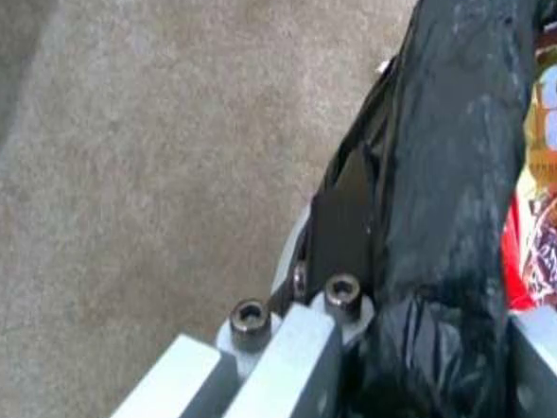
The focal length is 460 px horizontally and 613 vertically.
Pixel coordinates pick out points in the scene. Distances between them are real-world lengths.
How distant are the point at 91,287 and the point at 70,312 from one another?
0.086ft

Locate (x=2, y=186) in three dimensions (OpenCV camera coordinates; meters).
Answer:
(-0.291, -0.019, 0.530)

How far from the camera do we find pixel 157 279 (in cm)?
52.5

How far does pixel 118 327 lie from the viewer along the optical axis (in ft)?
1.656

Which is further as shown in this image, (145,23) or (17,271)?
(145,23)

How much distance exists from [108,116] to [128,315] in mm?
183

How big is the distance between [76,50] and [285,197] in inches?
11.39

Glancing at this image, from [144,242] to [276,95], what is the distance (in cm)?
22.1

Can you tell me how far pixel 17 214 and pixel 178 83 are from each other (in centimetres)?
20.7

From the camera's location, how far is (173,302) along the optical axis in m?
0.521

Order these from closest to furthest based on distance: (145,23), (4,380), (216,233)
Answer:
1. (4,380)
2. (216,233)
3. (145,23)

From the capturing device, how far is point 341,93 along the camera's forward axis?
0.640m

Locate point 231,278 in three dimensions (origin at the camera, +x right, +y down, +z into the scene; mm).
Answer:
(-52, 59, 539)

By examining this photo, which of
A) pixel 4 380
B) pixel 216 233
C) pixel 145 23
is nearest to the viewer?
pixel 4 380

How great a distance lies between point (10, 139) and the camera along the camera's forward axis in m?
0.547

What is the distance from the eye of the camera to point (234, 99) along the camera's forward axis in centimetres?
60.9

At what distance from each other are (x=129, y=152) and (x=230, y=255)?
15.0 cm

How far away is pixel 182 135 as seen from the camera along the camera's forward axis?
581 mm

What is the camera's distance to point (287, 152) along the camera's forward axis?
1.960 feet

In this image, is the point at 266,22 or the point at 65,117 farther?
the point at 266,22

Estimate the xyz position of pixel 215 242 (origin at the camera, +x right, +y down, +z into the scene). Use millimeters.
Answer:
(-71, 28, 548)

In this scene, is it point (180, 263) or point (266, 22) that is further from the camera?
point (266, 22)

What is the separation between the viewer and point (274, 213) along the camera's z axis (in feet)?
1.871
